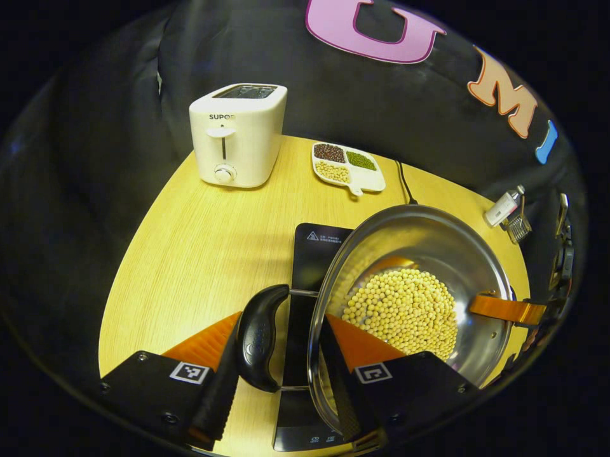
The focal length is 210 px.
| d(the surface at x=244, y=330, the surface at x=229, y=185) | 26.4 centimetres |
| the surface at x=222, y=325 depth from viewpoint | 10.8 centimetres |
| Euclidean the surface at x=328, y=189–the surface at x=381, y=322 | 25.8 centimetres |
| nearer of the surface at x=381, y=322 and the surface at x=244, y=330 | The surface at x=244, y=330 |
